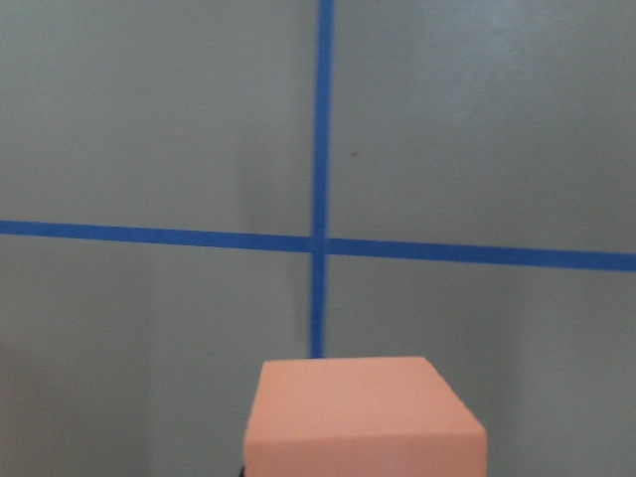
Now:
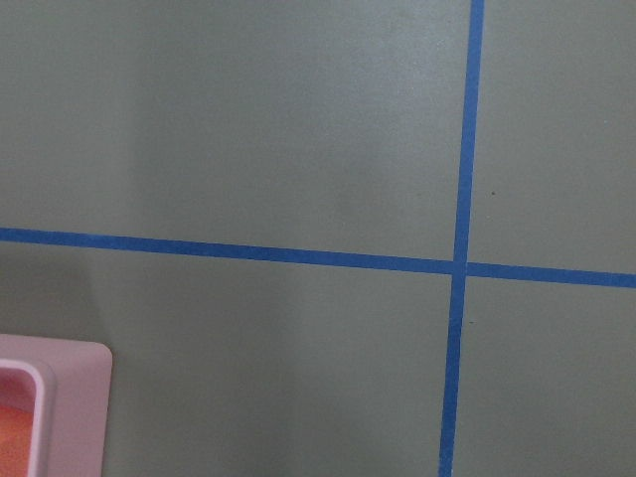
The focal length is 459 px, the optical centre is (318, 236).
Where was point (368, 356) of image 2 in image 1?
[265, 339]
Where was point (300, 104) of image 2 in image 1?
[183, 64]
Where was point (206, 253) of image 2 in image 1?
[101, 234]
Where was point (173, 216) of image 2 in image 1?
[70, 197]
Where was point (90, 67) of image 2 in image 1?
out of view
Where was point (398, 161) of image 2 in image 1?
[290, 115]
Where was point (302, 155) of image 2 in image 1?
[188, 120]
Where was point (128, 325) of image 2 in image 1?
[38, 309]
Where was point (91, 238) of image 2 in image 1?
[4, 224]
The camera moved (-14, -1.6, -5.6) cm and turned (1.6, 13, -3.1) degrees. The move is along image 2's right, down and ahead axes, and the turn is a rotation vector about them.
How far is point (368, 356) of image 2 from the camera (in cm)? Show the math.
Match in image 1: (265, 339)
Lens distortion: small
Corrected for the turn = (265, 339) rotated by (-1.6, -13, 3.1) degrees = (148, 353)
Disparity in x = 148 − 368 = -220 px
Pixels from centre = 148 − 318 = -170 px
Depth = (focal length × move right − pixels from centre × move ahead) ÷ disparity = (459 × (-14) − (-170) × (-5.6)) ÷ (-220) = (-6426 − 952) ÷ (-220) = -7378 ÷ (-220) = 33.5 cm
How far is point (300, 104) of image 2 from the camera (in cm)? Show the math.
Match in image 1: (183, 64)
Lens distortion: small
Corrected for the turn = (183, 64) rotated by (-1.6, -13, 3.1) degrees = (72, 52)
Disparity in x = 72 − 300 = -228 px
Pixels from centre = 72 − 318 = -246 px
Depth = (focal length × move right − pixels from centre × move ahead) ÷ disparity = (459 × (-14) − (-246) × (-5.6)) ÷ (-228) = (-6426 − 1377.6) ÷ (-228) = -7803.6 ÷ (-228) = 34.2 cm
